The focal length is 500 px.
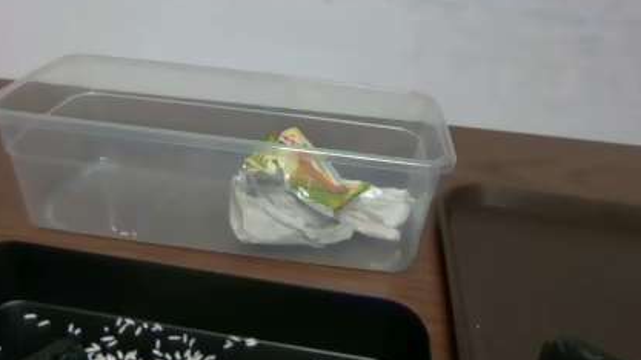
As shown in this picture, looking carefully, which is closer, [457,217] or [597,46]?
[457,217]

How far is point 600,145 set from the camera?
614 millimetres

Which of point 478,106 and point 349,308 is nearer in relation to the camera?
point 349,308

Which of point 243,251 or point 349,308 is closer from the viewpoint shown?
point 349,308

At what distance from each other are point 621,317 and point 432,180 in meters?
0.172

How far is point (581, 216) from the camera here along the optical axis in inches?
18.12

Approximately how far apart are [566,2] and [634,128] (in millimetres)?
186

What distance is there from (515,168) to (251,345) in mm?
367

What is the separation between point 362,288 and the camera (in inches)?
13.99

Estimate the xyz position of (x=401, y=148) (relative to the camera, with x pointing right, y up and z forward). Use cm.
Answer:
(7.0, 2.7, 43.7)

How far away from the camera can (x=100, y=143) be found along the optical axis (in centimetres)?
32.5

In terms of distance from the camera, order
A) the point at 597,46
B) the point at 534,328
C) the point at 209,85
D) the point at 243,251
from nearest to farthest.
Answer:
1. the point at 534,328
2. the point at 243,251
3. the point at 209,85
4. the point at 597,46

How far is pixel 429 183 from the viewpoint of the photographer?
0.325 metres

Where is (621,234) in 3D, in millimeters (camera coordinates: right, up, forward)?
(268, -49, 445)

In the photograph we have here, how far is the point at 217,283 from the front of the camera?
0.294 metres

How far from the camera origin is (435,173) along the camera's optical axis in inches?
12.49

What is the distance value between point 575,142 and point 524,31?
0.156m

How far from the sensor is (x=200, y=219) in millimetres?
358

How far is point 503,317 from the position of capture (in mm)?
339

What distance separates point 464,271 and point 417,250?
4.0 centimetres

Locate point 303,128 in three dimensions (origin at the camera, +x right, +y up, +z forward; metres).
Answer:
(-0.015, 0.045, 0.444)

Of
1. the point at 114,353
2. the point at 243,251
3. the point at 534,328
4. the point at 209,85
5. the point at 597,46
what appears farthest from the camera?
the point at 597,46

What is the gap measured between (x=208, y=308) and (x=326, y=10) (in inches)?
15.11
